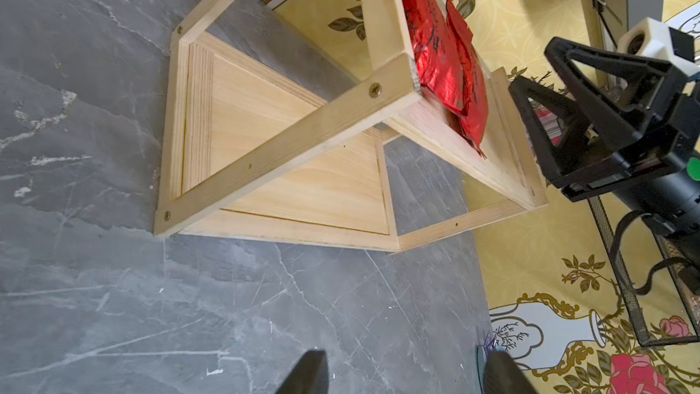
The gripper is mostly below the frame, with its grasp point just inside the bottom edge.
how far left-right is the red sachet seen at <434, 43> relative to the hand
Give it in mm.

17 millimetres right

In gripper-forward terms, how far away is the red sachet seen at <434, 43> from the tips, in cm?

12 centimetres

